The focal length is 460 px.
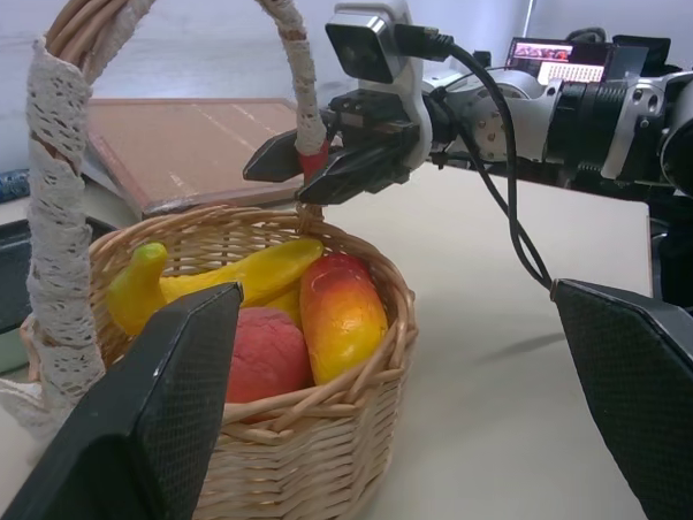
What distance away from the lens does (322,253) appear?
317mm

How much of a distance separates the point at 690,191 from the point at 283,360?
10.07 inches

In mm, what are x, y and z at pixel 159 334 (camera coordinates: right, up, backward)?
(-30, -12, -71)

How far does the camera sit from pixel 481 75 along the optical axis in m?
0.262

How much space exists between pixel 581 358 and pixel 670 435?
2.6 cm

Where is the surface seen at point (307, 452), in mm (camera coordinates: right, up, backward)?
(-17, -83, -193)

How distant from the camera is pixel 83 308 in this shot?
0.530ft

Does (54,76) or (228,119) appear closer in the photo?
(54,76)

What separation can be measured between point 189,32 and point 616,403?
2.950 ft

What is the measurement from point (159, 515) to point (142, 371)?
2.0cm

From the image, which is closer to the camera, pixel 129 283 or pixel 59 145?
pixel 59 145

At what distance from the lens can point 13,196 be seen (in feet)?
1.998

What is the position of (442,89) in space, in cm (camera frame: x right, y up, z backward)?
(6.7, 11.9, -31.5)

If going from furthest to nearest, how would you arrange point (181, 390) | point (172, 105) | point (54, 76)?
1. point (172, 105)
2. point (54, 76)
3. point (181, 390)

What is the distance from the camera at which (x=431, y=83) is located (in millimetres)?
314

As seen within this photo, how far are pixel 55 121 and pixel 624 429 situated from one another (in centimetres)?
17.0

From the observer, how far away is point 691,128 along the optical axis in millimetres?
247

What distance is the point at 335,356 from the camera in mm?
237

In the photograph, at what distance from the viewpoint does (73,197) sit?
14.9cm

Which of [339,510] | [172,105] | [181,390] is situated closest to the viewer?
[181,390]

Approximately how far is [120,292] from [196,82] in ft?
2.312

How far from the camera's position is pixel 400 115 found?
285 mm

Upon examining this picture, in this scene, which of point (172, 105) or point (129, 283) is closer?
point (129, 283)
